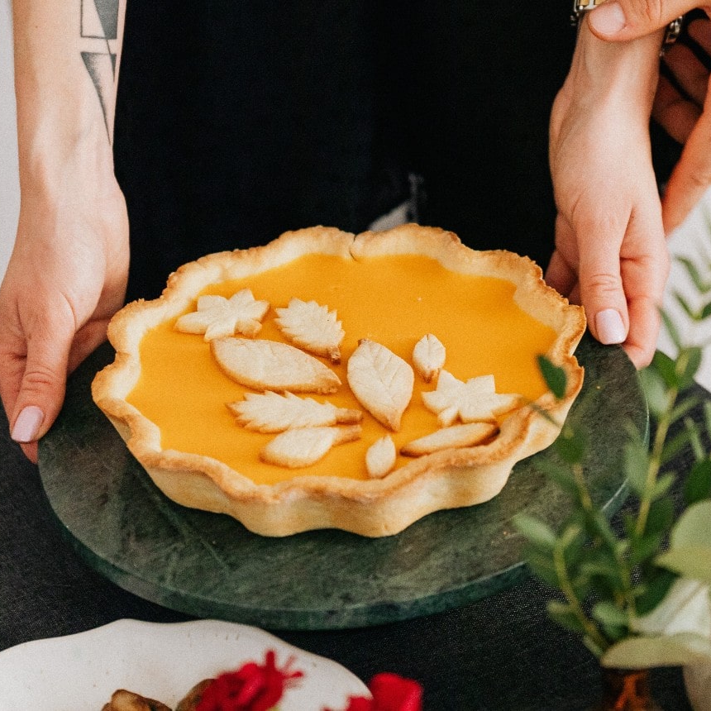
Distance (the surface at column 195, row 590, the pumpkin pie at pixel column 342, row 378): 6.3 inches
the pie crust at pixel column 342, row 491 / the green marble cake stand at pixel column 323, row 556 distance: 1.5 inches
nearer item, the surface at column 195, row 590 vs the pumpkin pie: the surface at column 195, row 590
